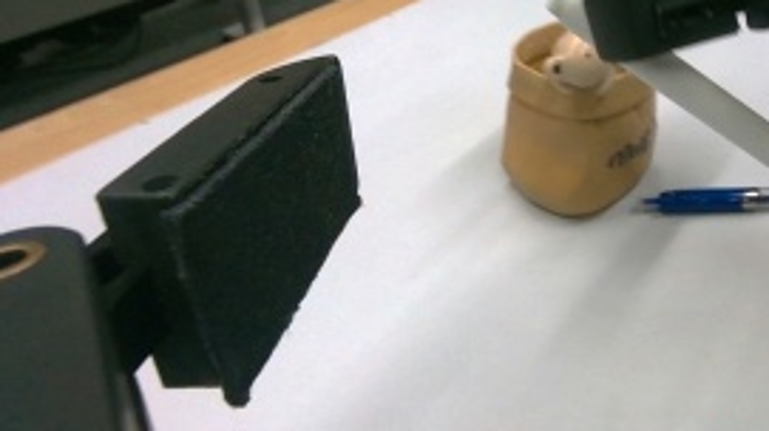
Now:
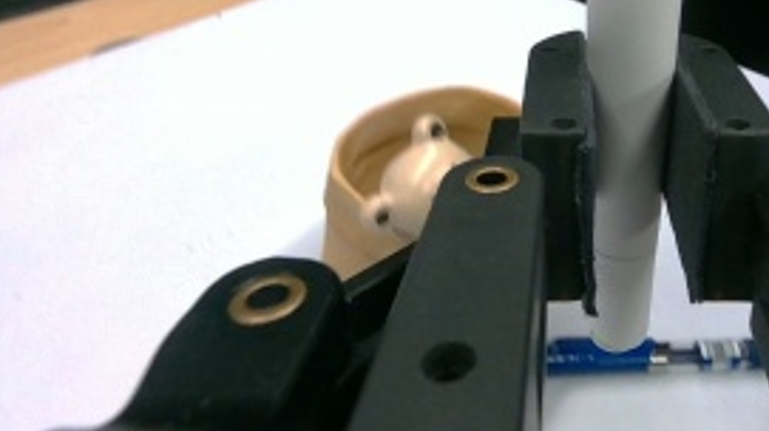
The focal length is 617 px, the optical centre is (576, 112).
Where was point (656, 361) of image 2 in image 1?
[750, 195]
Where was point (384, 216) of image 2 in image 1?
[558, 69]
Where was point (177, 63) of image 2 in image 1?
[370, 47]
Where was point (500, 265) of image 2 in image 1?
out of view
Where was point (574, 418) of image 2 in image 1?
[690, 236]
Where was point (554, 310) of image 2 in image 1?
[668, 177]
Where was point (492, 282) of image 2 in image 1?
out of view
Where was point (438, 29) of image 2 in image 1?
hidden
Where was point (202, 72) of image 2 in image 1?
[389, 51]
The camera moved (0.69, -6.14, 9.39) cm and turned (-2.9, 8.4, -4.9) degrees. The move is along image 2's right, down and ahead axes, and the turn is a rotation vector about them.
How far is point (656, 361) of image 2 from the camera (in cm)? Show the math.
In image 1: (750, 195)
Lens distortion: small
With the camera's turn undone = (750, 195) rotated by (2.9, -8.4, 4.9) degrees = (649, 172)
Parallax in y = 172 - 361 = -189 px
Pixels from centre = 172 - 112 = 60 px
Depth = (focal length · move down - pixels from centre · move ahead) / parallax = (617 · (-6.14) - 60 · 9.39) / (-189) = (-3788.38 - 563.4) / (-189) = -4351.78 / (-189) = 23.0 cm
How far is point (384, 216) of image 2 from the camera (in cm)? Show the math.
In image 1: (558, 69)
Lens distortion: small
With the camera's turn undone = (558, 69) rotated by (2.9, -8.4, 4.9) degrees = (471, 31)
Parallax in y = 31 - 216 = -185 px
Pixels from centre = 31 - 112 = -81 px
Depth = (focal length · move down - pixels from centre · move ahead) / parallax = (617 · (-6.14) - (-81) · 9.39) / (-185) = (-3788.38 - (-760.59)) / (-185) = -3027.79 / (-185) = 16.4 cm
